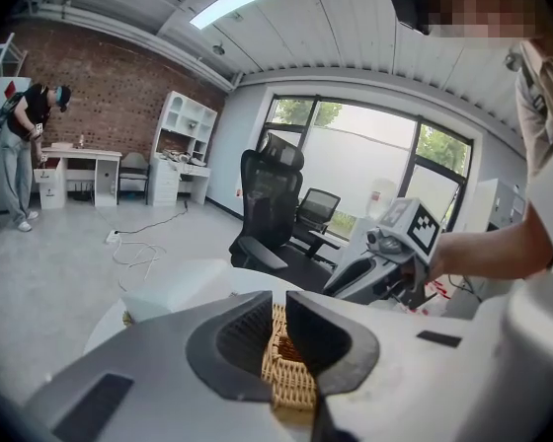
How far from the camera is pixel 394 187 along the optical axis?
1364 mm

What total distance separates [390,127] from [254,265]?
259.9cm

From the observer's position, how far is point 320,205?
6.390 ft

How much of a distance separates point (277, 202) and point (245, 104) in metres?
2.716

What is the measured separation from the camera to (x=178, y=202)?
98.67 inches

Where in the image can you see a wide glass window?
(356, 159)

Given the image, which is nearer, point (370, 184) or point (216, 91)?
point (370, 184)

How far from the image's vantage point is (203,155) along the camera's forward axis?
2.707m

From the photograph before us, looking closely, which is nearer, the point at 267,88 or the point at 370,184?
the point at 370,184

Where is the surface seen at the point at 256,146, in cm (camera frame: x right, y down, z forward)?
(-40.1, -146.3, 270.0)

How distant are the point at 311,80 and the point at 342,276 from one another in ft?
9.364

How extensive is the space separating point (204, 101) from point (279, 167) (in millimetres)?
2947

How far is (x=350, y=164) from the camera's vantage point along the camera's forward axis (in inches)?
80.47

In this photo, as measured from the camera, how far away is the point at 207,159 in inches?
120.11

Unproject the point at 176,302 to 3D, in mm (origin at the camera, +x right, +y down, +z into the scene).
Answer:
(-80, 66, 99)

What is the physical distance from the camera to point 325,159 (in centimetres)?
221.8

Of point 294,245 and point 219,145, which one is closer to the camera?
point 294,245

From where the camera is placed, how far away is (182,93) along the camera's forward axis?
1.920 meters
